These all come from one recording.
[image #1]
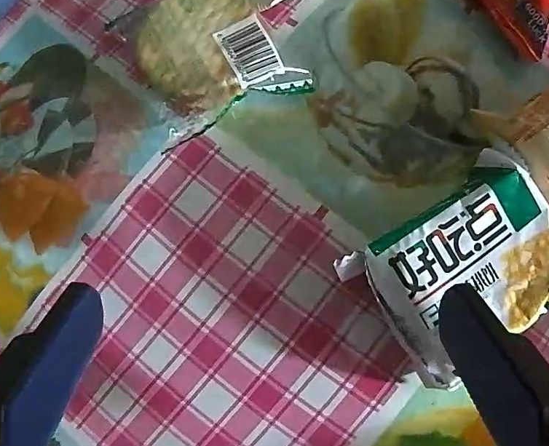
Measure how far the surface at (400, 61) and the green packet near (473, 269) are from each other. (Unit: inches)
Estimated: 3.7 inches.

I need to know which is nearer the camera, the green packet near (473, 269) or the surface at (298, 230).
The green packet near (473, 269) is closest.

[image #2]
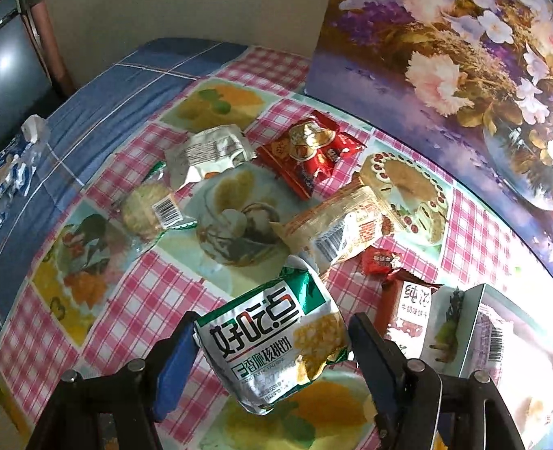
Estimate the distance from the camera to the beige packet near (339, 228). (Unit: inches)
Approximately 6.9 inches.

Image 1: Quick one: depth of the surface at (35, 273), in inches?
Approximately 6.4 inches.

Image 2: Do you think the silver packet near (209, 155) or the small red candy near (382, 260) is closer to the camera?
Going with the small red candy.

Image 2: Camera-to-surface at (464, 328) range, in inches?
Roughly 6.4 inches from the viewpoint.

